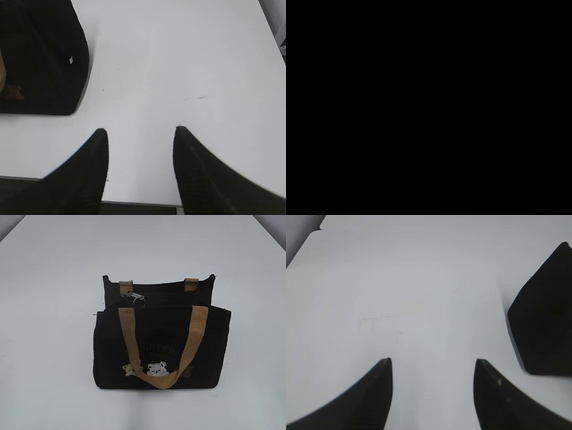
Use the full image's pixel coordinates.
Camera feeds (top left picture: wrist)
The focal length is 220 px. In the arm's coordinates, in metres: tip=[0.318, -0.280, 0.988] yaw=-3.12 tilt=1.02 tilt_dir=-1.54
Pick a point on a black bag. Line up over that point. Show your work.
Black bag: at (43, 58)
Going straight down, the gripper lands at: (143, 206)
Error right in the image ≈ -0.130 m
Error up in the image ≈ 0.168 m
Image right, in the arm's axes = (cos(yaw), sin(yaw)) = (cos(-3.12), sin(-3.12)) = (-1.000, -0.022)
Image up, in the arm's axes = (-sin(yaw), cos(yaw)) = (0.022, -1.000)
Move = error right · image right + error up · image up = -0.130 · (-1.000, -0.022) + 0.168 · (0.022, -1.000) = (0.134, -0.165) m
New position = tip + move = (0.318, -0.280) + (0.134, -0.165) = (0.452, -0.445) m
Length of the move = √(0.134² + (-0.165)²) = 0.213 m
Lined up before moving (within 0.02 m)? 0.213 ≥ 0.02, so no
